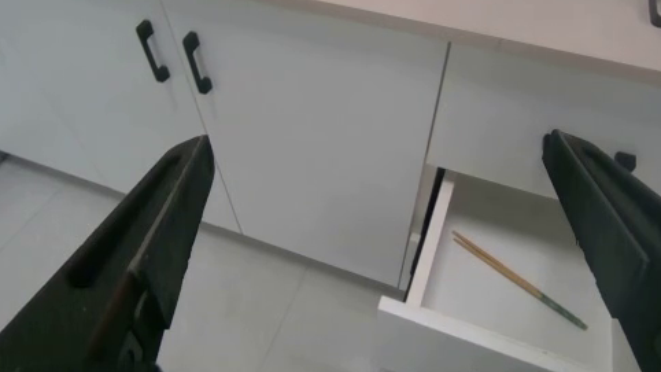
Distance of the spot at (11, 118) from the lens?
1.063 m.
Distance of the drawer located at (421, 260) from the lens?
0.607 m.
Distance of the spot at (119, 87) from the lens?
0.808 m.
